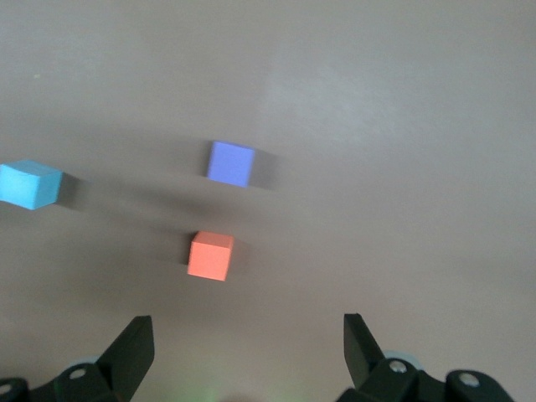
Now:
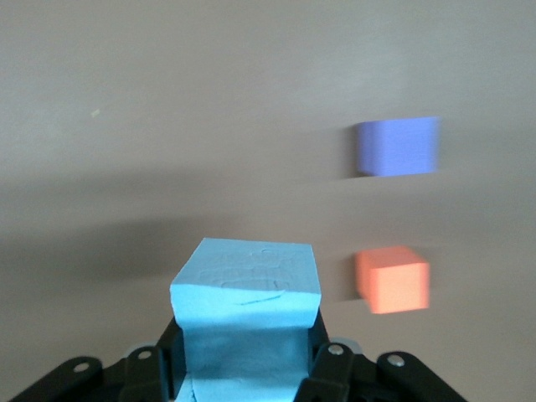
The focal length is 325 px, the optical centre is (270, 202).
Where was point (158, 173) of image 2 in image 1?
[70, 132]
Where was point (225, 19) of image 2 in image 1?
[140, 44]
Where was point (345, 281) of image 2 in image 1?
[184, 249]
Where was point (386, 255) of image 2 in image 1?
[212, 238]
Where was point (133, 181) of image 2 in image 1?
[51, 132]
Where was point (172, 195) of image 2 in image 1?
[76, 150]
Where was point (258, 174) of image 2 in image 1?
[138, 154]
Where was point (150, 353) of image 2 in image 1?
on the gripper
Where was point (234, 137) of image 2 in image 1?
[128, 124]
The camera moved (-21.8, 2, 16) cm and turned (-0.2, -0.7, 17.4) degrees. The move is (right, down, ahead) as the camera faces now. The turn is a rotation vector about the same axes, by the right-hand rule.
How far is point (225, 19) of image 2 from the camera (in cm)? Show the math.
In image 1: (140, 44)
Lens distortion: small
Corrected for the turn = (140, 44) rotated by (0.2, 0.7, -17.4) degrees = (103, 89)
Shift in x = 103 − 225 = -122 px
Pixels from centre = 103 − 270 = -167 px
Depth = (focal length × move right − pixels from centre × move ahead) ÷ shift = (325 × (-21.8) − (-167) × 16) ÷ (-122) = (-7085 − (-2672)) ÷ (-122) = -4413 ÷ (-122) = 36.2 cm
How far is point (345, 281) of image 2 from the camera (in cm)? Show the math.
In image 1: (184, 249)
Lens distortion: small
Corrected for the turn = (184, 249) rotated by (0.2, 0.7, -17.4) degrees = (206, 271)
Shift in x = 206 − 345 = -139 px
Pixels from centre = 206 − 270 = -64 px
Depth = (focal length × move right − pixels from centre × move ahead) ÷ shift = (325 × (-21.8) − (-64) × 16) ÷ (-139) = (-7085 − (-1024)) ÷ (-139) = -6061 ÷ (-139) = 43.6 cm
